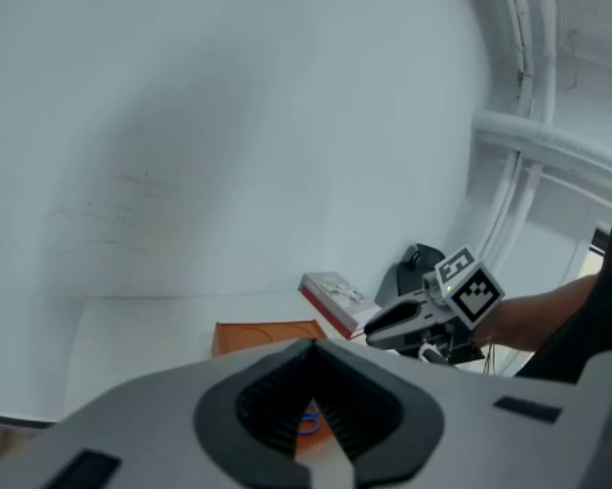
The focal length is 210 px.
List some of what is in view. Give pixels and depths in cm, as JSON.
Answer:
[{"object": "container", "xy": [260, 338], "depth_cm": 40.5}, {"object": "book", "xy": [336, 298], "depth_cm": 64.1}]

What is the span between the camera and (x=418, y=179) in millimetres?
906

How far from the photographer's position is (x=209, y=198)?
447mm

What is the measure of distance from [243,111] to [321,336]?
1.788ft

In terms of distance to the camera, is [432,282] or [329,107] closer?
[432,282]

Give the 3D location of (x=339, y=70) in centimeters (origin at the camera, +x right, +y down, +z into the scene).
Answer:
(9.0, -48.0, 46.0)

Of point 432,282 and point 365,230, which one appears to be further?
point 365,230

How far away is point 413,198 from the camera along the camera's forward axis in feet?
3.09

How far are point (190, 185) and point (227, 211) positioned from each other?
108mm

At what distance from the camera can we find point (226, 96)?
362 millimetres

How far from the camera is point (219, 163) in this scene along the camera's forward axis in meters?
0.42

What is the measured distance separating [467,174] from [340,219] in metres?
1.34

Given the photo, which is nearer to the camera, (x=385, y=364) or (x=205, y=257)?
(x=385, y=364)

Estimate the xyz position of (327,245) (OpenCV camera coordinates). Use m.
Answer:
(0.076, 0.003, 0.736)

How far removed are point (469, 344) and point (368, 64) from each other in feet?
2.45

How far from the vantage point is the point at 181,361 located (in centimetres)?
34.7

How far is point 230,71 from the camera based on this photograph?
1.117 ft

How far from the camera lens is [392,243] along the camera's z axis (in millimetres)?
1012
